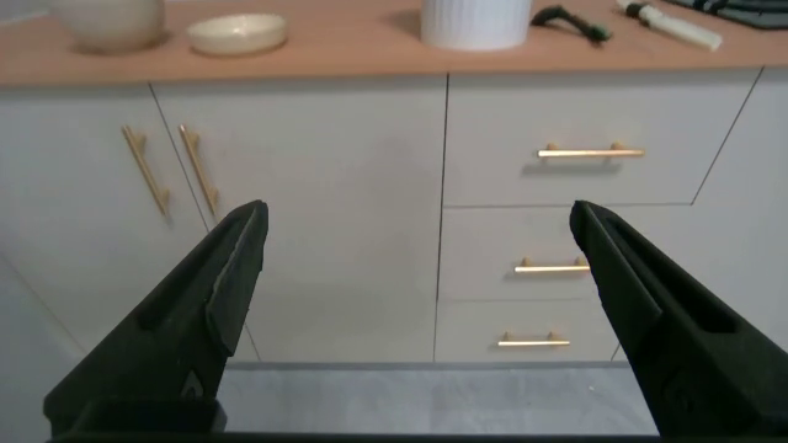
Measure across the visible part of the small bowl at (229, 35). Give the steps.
Actual size ~ 12.4 cm
Opposite edges: (187, 35), (286, 35)
Size in the image = 286 - 187 = 99 px
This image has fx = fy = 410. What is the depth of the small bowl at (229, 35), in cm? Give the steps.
Depth = focal length * actual size / size in the image = 410 * 12.4 / 99 = 51.4 cm
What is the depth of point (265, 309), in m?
0.792
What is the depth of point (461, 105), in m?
0.531
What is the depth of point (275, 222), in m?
0.657
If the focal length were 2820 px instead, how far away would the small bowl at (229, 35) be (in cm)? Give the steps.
Depth = focal length * actual size / size in the image = 2820 * 12.4 / 99 = 353.2 cm
